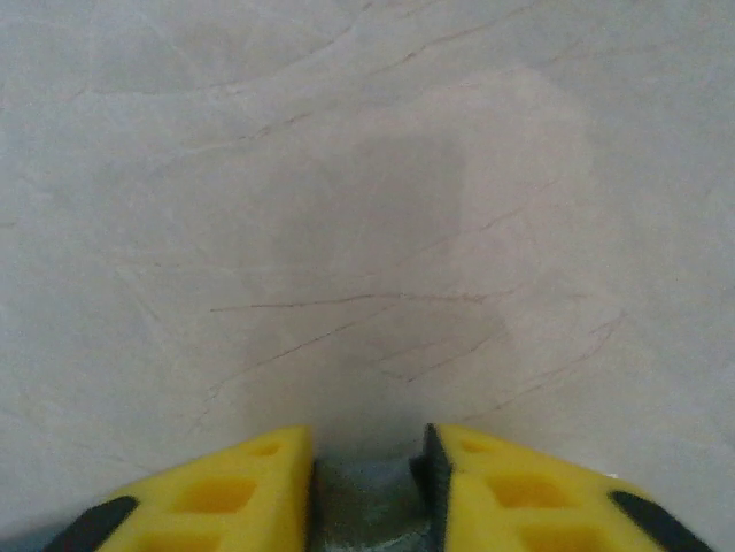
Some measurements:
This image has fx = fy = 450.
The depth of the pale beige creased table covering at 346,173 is 8.6 centimetres.
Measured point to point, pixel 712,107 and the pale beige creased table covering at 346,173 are 6.8 centimetres apart.
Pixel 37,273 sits 9.2 centimetres from the camera.
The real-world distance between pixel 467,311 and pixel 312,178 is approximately 4.0 centimetres.
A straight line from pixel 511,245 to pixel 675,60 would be 4.3 centimetres long.
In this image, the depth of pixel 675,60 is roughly 8.0 centimetres.
